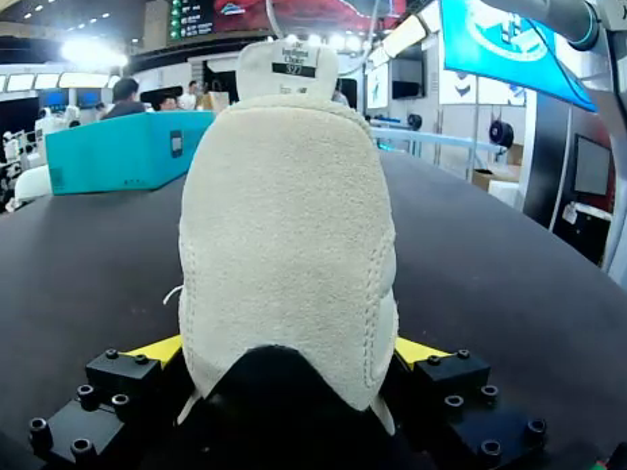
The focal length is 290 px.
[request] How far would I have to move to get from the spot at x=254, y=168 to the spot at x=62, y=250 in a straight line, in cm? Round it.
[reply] Around 30 centimeters.
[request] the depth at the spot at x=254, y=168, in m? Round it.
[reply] The camera is 0.07 meters from the spot at x=254, y=168.
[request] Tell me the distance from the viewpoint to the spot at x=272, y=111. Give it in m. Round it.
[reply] Close to 0.07 meters.
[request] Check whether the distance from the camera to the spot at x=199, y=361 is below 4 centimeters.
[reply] no
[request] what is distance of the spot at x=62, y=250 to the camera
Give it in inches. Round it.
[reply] 9 inches from the camera.
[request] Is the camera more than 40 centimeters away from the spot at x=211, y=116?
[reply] yes
